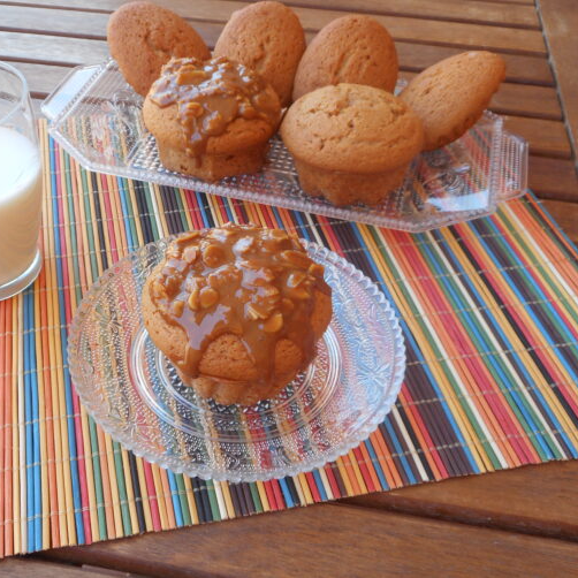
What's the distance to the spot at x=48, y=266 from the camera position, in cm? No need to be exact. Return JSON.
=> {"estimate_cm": 51}
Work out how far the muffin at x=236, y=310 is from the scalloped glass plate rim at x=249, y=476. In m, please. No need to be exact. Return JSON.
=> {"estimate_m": 0.07}
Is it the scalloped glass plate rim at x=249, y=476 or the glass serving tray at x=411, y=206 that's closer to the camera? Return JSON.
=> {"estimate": "scalloped glass plate rim"}
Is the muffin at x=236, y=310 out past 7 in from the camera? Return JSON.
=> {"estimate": true}
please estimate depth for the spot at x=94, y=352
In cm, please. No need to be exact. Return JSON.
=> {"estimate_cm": 44}
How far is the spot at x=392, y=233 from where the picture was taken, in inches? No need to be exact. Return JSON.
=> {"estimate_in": 21}
